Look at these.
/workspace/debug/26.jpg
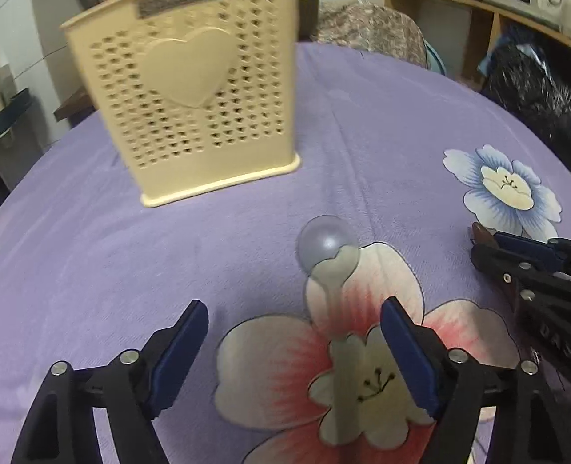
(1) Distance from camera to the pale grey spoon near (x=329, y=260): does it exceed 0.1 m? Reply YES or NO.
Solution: YES.
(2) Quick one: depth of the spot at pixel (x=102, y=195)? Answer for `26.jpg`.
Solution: 0.212 m.
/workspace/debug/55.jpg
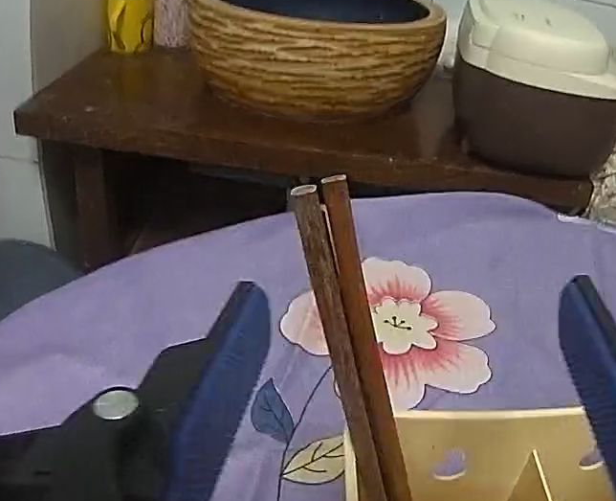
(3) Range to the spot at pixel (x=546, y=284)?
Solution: 0.490 m.
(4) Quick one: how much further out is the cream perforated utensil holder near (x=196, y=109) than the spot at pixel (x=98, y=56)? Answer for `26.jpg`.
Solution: 0.049 m.
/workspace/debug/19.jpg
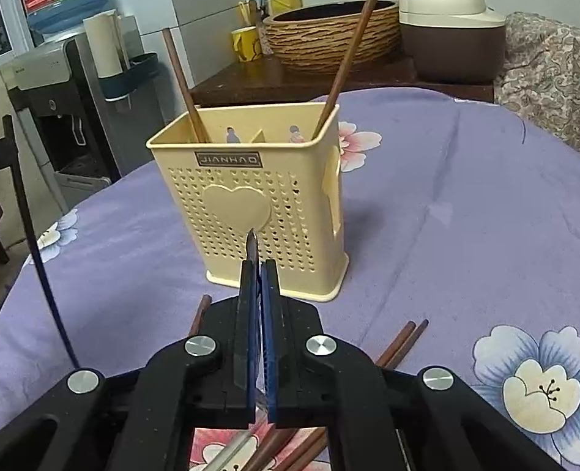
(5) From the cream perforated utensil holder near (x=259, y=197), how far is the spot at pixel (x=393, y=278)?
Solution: 0.147 m.
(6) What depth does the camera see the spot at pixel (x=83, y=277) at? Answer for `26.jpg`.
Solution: 0.157 m.
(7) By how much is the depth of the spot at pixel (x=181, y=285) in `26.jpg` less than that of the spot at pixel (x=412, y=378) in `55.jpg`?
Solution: 0.252 m.
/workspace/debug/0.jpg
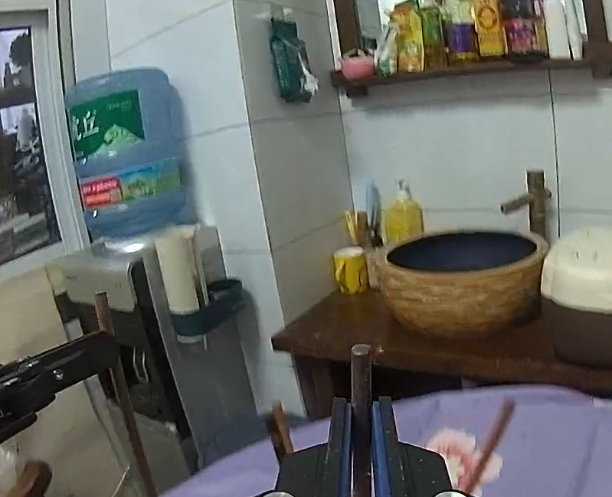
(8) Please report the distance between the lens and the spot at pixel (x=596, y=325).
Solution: 0.635 m.
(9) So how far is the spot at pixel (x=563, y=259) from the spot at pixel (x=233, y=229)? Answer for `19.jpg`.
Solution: 0.310 m.
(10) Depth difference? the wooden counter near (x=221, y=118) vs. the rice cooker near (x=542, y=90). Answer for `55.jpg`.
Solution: 0.148 m.
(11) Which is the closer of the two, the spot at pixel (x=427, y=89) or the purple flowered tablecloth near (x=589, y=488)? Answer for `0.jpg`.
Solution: The purple flowered tablecloth near (x=589, y=488).
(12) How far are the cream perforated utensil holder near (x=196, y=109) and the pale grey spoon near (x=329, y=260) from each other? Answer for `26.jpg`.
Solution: 0.122 m.
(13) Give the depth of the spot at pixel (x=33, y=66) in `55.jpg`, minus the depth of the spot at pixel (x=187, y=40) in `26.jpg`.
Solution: 0.642 m.
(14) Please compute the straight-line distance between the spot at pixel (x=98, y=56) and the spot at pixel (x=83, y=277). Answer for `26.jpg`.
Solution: 0.148 m.
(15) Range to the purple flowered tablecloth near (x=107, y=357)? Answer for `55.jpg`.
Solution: 0.392 m.
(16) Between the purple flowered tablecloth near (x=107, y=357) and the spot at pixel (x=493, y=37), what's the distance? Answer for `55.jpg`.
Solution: 0.526 m.
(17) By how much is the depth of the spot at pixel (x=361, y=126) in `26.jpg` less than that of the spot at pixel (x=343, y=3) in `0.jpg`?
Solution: 0.949 m.
